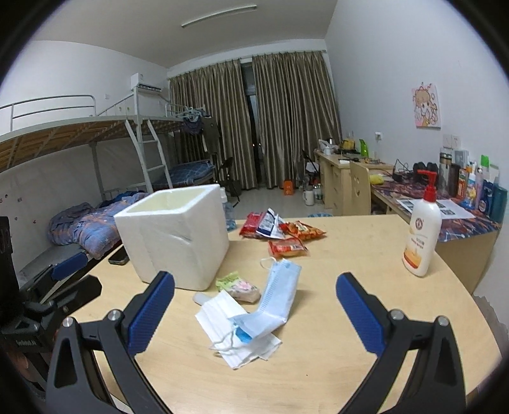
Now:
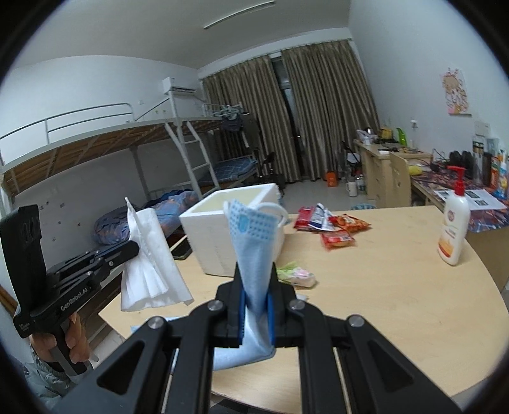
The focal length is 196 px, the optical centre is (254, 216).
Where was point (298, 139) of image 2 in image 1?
[257, 146]
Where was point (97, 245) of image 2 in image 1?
[51, 245]
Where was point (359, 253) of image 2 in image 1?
[311, 264]
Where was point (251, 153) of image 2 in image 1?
[209, 158]
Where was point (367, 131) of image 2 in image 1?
[329, 141]
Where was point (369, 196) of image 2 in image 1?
[326, 205]
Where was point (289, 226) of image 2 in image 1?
[235, 233]
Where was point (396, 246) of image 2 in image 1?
[354, 256]
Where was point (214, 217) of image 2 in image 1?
[147, 218]
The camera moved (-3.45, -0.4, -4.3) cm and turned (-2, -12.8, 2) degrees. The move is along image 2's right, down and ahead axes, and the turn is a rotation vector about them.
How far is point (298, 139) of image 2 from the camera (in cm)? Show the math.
In image 1: (257, 146)
Lens distortion: too large to triangulate
Estimated depth ≈ 356.8 cm
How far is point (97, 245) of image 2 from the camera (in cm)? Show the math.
In image 1: (51, 245)
Lens distortion: too large to triangulate
Estimated depth ≈ 173.9 cm
